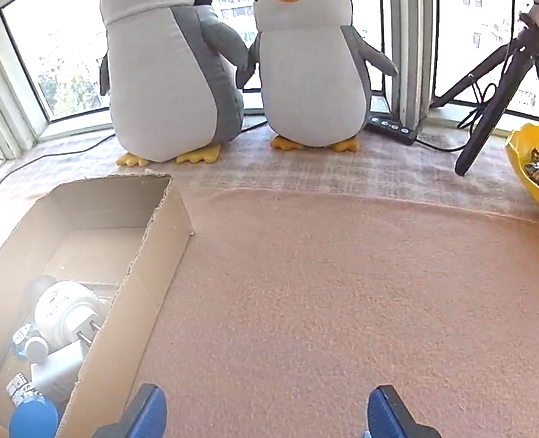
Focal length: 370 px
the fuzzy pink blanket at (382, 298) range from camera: 26 cm
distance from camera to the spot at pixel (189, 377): 23 cm
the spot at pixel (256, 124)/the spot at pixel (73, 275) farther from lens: The spot at pixel (256, 124)
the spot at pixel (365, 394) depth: 21 cm
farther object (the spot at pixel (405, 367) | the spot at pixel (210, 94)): The spot at pixel (210, 94)
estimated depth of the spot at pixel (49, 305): 23 cm
